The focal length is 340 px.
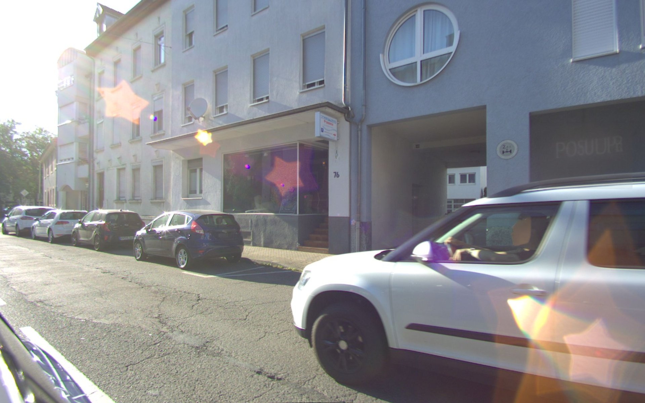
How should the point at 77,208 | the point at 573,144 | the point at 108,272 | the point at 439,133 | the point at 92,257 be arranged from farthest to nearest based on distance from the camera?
the point at 77,208 → the point at 92,257 → the point at 439,133 → the point at 108,272 → the point at 573,144

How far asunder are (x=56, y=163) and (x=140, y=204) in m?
17.1

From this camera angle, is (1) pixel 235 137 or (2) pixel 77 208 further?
(2) pixel 77 208

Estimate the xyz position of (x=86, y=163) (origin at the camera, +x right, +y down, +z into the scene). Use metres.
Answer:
(-16.31, -2.57, 23.65)

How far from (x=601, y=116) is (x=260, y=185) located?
12.2m

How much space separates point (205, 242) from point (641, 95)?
923cm

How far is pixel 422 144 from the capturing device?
42.6 ft

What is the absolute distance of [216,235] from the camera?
8.40m

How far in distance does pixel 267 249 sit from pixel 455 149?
7863mm

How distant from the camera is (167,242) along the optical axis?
8725 mm

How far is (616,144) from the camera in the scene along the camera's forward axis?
289 inches

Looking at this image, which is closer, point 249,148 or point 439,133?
point 439,133

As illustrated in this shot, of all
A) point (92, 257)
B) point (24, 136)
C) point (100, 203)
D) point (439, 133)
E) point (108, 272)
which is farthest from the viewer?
point (24, 136)

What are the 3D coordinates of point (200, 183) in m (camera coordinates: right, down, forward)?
(-5.14, -0.74, 14.68)

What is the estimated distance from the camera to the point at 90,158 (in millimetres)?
22053

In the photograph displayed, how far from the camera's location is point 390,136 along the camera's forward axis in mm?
11501

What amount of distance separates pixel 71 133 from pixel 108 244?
16348 millimetres

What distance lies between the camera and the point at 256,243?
464 inches

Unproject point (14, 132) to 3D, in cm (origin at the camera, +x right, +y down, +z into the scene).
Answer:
(-5648, -1230, 6245)

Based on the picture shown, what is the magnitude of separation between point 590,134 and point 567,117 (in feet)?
2.08

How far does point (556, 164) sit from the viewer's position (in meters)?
7.98

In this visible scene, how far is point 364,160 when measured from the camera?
932 centimetres

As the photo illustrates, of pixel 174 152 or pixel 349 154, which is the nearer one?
pixel 349 154
